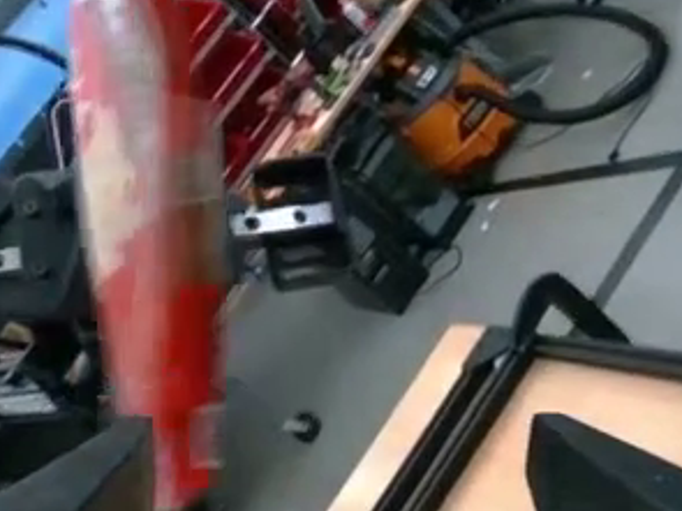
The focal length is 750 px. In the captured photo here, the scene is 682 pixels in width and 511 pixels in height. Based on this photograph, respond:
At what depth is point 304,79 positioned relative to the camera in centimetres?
339.0

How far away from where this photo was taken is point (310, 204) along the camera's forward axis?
1.039ft

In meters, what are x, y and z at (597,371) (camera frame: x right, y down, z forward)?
(0.237, 0.109, 0.717)

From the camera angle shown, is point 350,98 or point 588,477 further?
point 350,98

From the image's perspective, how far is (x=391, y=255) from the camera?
3.02 metres

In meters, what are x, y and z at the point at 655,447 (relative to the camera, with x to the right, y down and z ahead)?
(0.248, 0.153, 0.609)

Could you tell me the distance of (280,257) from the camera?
309 millimetres

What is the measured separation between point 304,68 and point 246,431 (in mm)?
1657

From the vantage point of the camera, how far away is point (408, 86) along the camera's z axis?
3235 mm

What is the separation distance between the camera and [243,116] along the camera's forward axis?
13.978ft

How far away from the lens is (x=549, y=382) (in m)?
0.76

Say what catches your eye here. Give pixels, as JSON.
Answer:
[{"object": "red packet", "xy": [144, 223]}]

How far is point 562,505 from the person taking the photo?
9.5cm

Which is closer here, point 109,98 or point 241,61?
point 109,98

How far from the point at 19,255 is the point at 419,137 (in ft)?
9.64

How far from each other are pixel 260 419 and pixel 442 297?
1.07m

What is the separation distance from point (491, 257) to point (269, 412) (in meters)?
1.23

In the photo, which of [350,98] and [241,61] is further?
[241,61]
